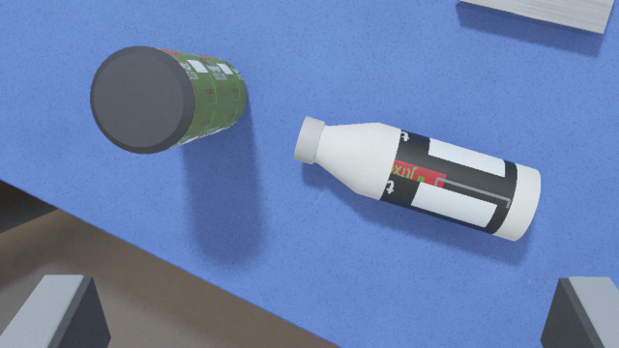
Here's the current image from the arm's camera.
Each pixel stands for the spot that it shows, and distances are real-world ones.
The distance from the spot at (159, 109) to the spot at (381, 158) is 0.143 metres.
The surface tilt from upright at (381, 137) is 45°.
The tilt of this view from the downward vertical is 11°.
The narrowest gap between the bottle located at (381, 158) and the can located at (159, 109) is 0.045 metres.
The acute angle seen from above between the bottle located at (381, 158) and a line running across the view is 16°.
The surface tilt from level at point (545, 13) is 0°.
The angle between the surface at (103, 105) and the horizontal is 0°.
